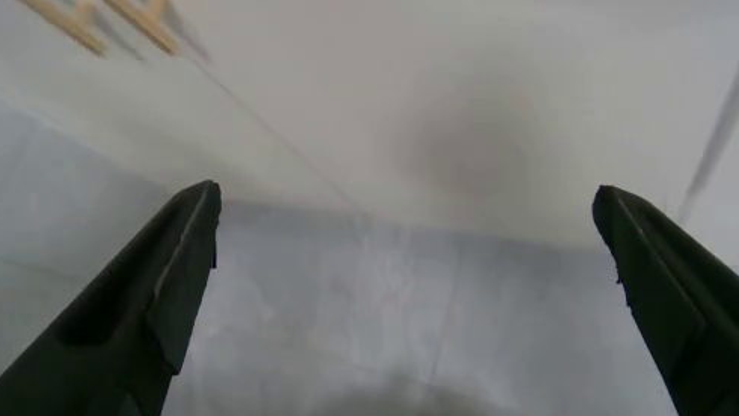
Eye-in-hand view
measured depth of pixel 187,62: 413 mm
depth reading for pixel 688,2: 231 mm
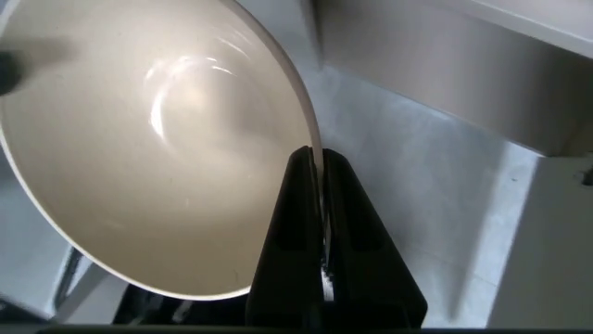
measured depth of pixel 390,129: 621 mm
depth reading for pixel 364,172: 635 mm
